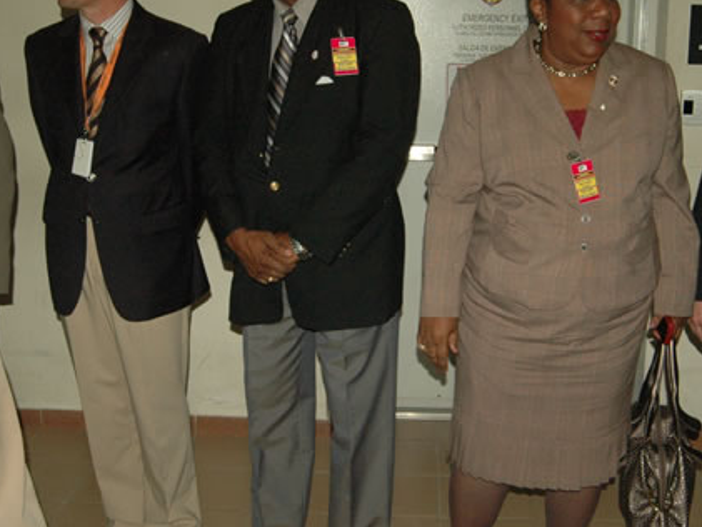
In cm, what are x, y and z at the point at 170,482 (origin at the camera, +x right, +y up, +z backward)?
(-57, -70, -290)

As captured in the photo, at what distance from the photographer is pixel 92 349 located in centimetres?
284

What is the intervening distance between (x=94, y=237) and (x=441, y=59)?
1.74 meters

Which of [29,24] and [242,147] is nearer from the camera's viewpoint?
[242,147]

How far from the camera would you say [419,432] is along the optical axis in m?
4.04

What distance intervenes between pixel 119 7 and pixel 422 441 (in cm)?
222

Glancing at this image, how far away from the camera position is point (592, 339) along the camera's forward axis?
2310mm

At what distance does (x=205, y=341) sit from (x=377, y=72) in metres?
1.87

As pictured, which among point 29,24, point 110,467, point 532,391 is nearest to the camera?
point 532,391

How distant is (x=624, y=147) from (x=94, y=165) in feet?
4.88

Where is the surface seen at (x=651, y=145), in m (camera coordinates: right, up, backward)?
(0.77, 0.30, -2.27)

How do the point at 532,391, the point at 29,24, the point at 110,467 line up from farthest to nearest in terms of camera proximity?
the point at 29,24
the point at 110,467
the point at 532,391

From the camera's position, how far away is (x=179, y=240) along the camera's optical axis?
9.10 ft

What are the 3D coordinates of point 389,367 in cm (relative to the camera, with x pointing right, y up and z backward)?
(11, -31, -266)

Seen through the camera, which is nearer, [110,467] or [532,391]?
[532,391]

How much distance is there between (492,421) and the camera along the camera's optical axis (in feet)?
7.86

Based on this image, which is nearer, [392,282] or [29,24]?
[392,282]

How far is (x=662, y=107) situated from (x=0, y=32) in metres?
2.74

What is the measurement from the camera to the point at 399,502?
340 cm

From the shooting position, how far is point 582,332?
90.4 inches

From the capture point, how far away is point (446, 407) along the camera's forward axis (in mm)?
4112

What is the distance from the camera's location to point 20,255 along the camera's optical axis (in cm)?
395

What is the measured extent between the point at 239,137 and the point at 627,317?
120cm
